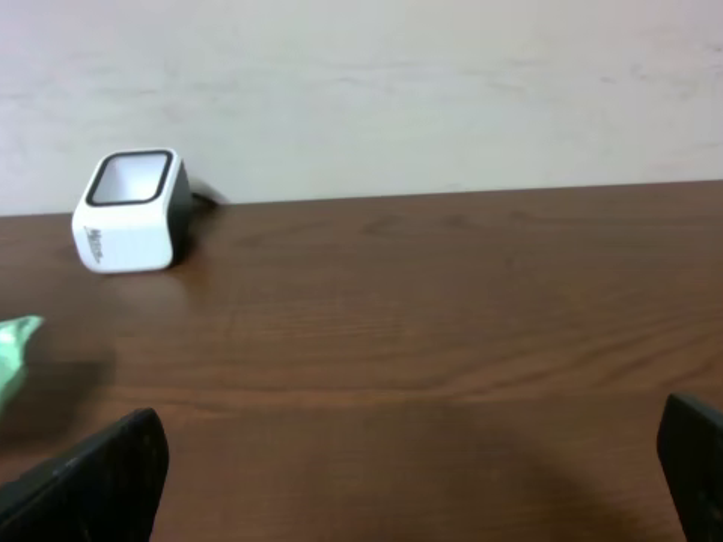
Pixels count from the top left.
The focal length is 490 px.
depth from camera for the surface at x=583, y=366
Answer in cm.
32.1

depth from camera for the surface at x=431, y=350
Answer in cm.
35.1

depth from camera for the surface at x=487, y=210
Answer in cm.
53.8

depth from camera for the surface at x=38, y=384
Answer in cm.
36.0

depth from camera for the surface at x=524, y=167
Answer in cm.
56.7

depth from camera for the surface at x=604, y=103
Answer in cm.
52.4

